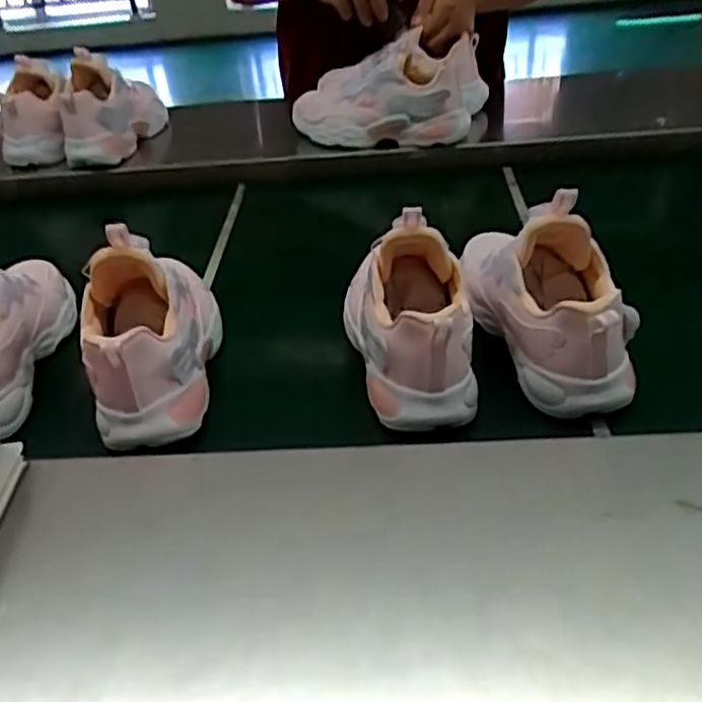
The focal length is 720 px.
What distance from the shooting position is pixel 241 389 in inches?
50.67

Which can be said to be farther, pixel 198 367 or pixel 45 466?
pixel 198 367

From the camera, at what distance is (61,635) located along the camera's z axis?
0.498m

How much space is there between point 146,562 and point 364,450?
0.175 metres

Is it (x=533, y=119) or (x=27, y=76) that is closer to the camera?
(x=27, y=76)

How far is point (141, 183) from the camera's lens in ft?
2.879

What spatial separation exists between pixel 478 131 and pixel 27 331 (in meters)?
0.619

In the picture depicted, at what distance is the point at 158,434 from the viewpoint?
49.4 centimetres

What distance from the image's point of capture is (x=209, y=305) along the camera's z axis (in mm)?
615

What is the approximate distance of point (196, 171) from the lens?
2.921ft

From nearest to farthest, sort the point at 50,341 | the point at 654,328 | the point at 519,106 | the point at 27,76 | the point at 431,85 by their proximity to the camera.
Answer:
the point at 50,341 → the point at 654,328 → the point at 431,85 → the point at 27,76 → the point at 519,106

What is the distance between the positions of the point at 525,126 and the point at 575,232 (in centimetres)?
78.3

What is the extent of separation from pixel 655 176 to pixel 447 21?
0.317m

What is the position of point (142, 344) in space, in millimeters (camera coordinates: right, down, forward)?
(-137, -4, 474)

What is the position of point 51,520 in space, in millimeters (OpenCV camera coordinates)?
(-197, 112, 473)

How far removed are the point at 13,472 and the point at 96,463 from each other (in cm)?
4.9

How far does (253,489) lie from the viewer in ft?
1.544

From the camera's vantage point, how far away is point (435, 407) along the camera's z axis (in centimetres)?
48.2

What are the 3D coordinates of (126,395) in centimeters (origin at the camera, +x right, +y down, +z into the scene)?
(-15.1, 3.0, 48.5)

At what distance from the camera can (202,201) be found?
891 millimetres

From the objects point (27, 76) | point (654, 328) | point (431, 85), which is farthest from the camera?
point (27, 76)

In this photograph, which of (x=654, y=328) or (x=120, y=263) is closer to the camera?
(x=120, y=263)

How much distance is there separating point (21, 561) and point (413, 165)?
0.616m
